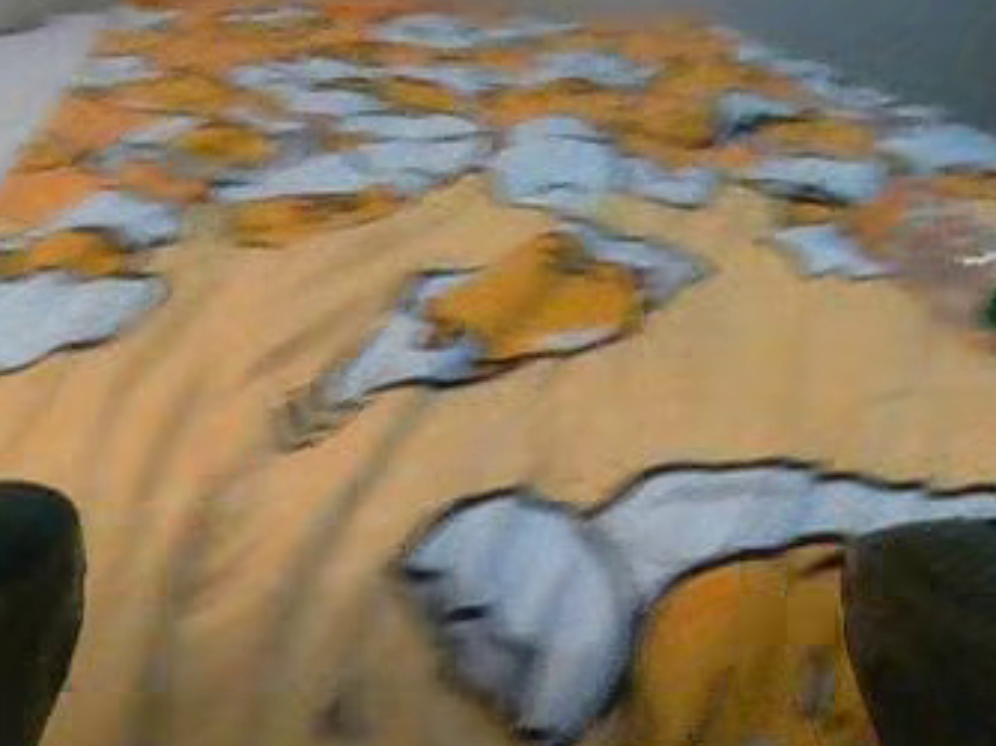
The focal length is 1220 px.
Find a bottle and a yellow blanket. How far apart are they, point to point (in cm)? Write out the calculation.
Bottle: at (958, 261), depth: about 66.9 cm
Yellow blanket: at (466, 365), depth: about 59.1 cm
Difference across the image: about 28.8 cm
Depth difference = 66.9 - 59.1 = 7.8 cm
Distance = sqrt(difference across the image^2 + depth difference^2) = sqrt(28.8^2 + 7.8^2) = 29.8 cm
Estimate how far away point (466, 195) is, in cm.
82.7
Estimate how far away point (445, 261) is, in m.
0.71
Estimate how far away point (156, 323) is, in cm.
62.3
